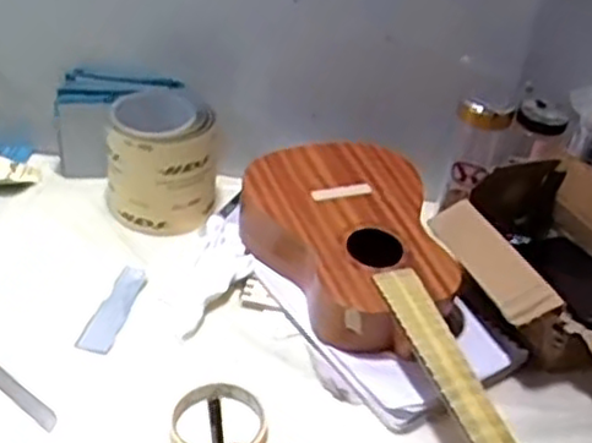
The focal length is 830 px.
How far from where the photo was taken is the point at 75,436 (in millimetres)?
739

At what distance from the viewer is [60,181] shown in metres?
1.033

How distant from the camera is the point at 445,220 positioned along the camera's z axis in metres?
0.904

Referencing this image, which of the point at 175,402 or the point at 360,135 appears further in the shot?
the point at 360,135

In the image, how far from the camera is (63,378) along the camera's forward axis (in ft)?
2.598

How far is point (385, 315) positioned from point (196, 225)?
299mm

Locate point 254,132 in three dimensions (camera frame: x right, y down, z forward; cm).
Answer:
(-5.7, -12.1, 113.5)

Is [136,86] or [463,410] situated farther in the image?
[136,86]

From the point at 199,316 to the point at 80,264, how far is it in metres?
0.153

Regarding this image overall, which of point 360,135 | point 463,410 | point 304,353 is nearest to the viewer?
point 463,410

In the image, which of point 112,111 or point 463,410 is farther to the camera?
point 112,111

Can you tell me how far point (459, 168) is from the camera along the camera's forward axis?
946 millimetres

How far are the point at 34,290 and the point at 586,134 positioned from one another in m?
0.611

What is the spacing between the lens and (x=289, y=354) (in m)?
0.832

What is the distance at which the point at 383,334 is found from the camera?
794 millimetres

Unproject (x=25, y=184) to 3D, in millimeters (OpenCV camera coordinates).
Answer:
(-328, -45, 1010)

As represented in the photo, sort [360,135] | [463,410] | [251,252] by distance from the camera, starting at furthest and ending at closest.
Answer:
[360,135] > [251,252] > [463,410]

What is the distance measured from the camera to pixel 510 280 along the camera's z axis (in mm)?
819

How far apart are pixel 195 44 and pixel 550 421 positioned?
2.353 ft

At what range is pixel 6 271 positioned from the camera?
0.905m

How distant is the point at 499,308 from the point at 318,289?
7.21 inches

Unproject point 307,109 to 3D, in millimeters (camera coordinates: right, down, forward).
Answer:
(14, -142, 1051)

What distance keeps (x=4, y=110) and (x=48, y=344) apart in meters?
0.367
